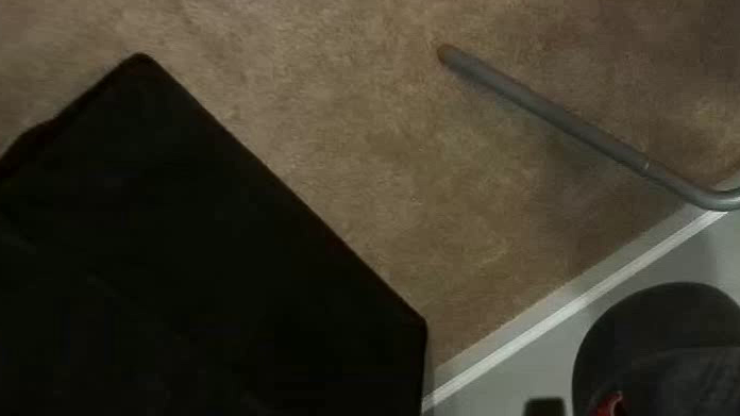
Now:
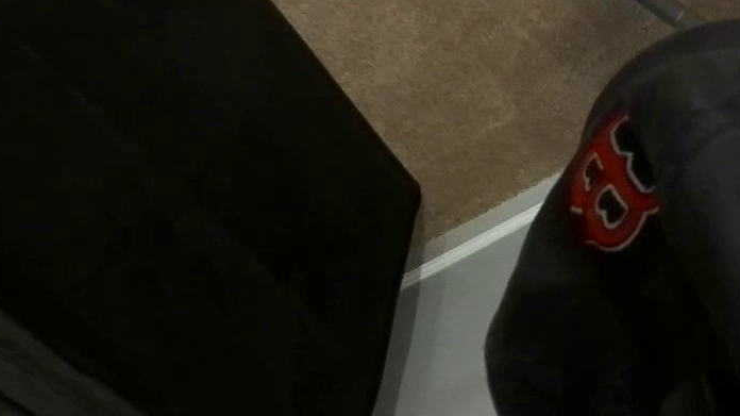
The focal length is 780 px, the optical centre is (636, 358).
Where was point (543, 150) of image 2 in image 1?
[535, 275]
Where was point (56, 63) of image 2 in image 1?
[120, 287]
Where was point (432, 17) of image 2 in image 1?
[425, 177]
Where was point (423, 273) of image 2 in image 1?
[436, 399]
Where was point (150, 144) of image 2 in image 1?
[200, 340]
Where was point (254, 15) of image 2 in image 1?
[269, 198]
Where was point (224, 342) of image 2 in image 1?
out of view
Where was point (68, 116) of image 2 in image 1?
[134, 332]
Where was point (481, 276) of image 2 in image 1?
[490, 398]
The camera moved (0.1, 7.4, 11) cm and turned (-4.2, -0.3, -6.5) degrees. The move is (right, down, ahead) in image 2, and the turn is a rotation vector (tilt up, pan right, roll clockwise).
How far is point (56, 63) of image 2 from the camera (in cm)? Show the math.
In image 1: (120, 287)
Lens distortion: small
Without the rotation = (120, 287) rotated by (4.2, 0.3, 6.5) degrees = (134, 171)
Disparity in y = 171 - 63 = 108 px
Pixels from centre = 171 - 358 = -187 px
Depth = (focal length * move down - pixels from centre * move ahead) / disparity = (780 * 7.4 - (-187) * 11) / 108 = (5772 - (-2057)) / 108 = 7829 / 108 = 72.5 cm
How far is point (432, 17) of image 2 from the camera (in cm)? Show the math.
In image 1: (425, 177)
Lens distortion: small
Without the rotation = (425, 177) rotated by (4.2, 0.3, 6.5) degrees = (451, 93)
Disparity in y = 93 - 17 = 76 px
Pixels from centre = 93 - 358 = -265 px
Depth = (focal length * move down - pixels from centre * move ahead) / disparity = (780 * 7.4 - (-265) * 11) / 76 = (5772 - (-2915)) / 76 = 8687 / 76 = 114.3 cm
